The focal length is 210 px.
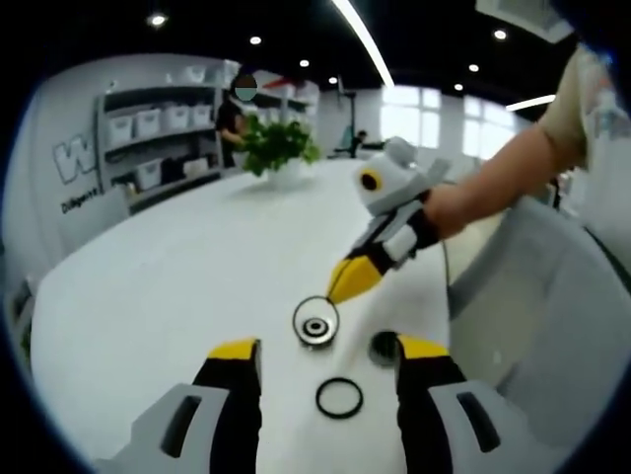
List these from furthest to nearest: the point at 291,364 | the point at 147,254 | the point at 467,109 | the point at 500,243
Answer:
the point at 467,109
the point at 147,254
the point at 500,243
the point at 291,364

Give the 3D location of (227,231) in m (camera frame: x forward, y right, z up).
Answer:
(0.488, -0.241, 0.028)

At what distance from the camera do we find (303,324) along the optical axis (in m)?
0.221

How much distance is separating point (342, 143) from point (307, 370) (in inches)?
83.02

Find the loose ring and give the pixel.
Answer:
[339,398]

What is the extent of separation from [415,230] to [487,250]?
162 mm

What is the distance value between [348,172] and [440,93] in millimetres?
4396

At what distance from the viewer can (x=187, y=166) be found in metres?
1.887

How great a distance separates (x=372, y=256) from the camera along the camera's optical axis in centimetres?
18.6

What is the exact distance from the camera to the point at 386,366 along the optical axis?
0.188 meters

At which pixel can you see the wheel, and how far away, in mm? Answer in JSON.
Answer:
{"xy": [315, 323], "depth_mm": 223}

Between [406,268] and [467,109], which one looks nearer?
[406,268]

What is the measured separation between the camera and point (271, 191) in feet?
2.696

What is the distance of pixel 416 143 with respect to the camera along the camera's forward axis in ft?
13.206

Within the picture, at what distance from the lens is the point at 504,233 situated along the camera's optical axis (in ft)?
0.697

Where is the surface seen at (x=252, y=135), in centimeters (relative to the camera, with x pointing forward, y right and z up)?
(71.6, -27.7, 42.0)

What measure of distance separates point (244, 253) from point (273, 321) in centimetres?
19.1

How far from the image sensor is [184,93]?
1502mm

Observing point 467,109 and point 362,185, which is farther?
point 467,109
